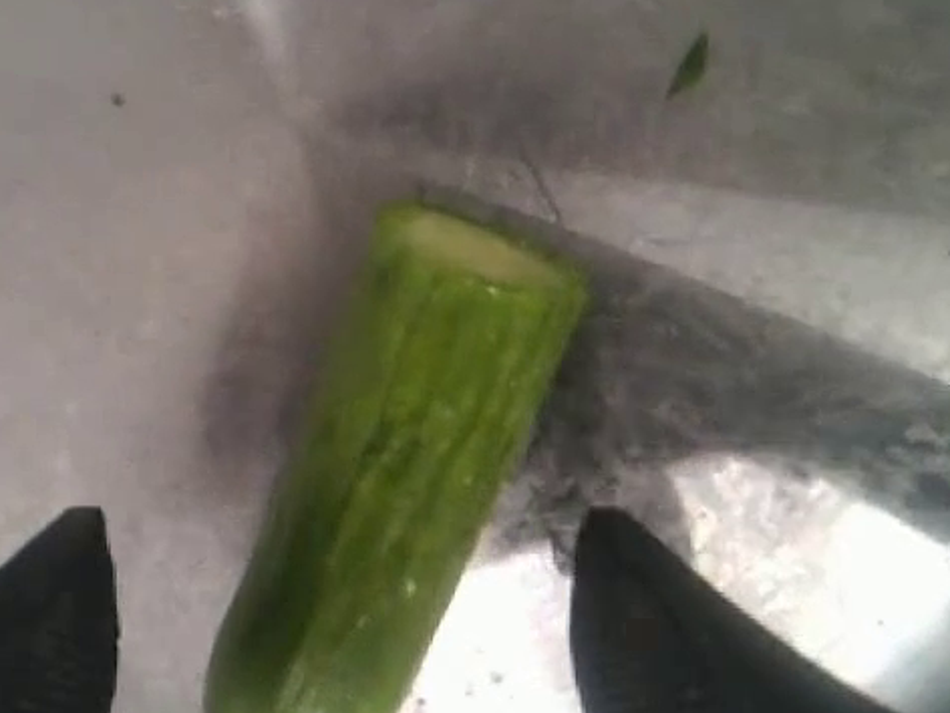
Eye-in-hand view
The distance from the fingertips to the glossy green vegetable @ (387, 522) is 0.015 meters.
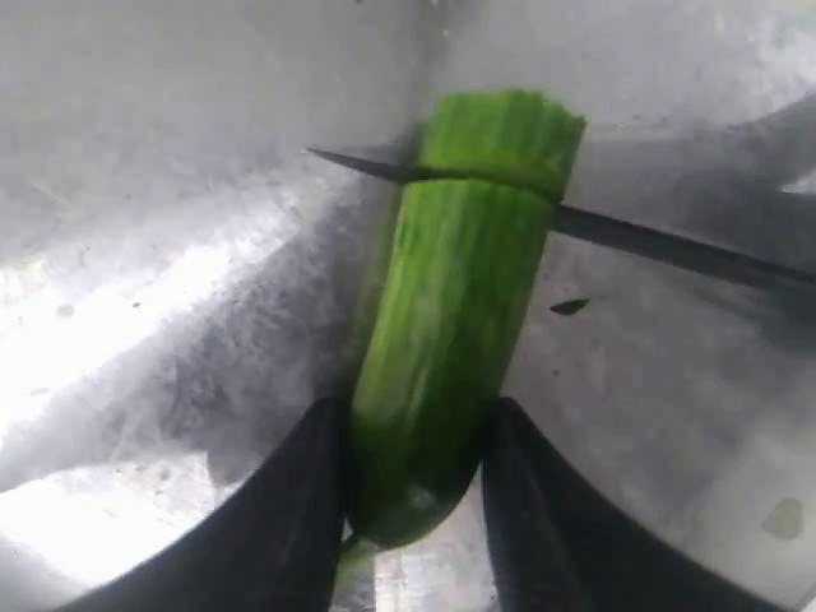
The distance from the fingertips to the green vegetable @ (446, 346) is 0.030 meters.
